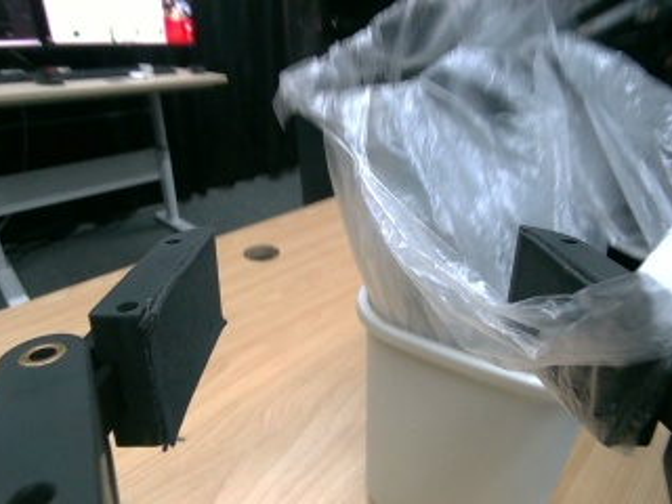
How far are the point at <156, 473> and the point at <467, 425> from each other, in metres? 0.23
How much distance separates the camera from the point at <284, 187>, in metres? 2.73
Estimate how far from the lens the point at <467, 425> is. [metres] 0.21
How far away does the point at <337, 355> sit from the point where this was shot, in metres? 0.44
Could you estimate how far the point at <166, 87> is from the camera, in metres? 1.69
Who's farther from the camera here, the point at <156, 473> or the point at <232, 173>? point at <232, 173>
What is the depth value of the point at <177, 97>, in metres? 2.30
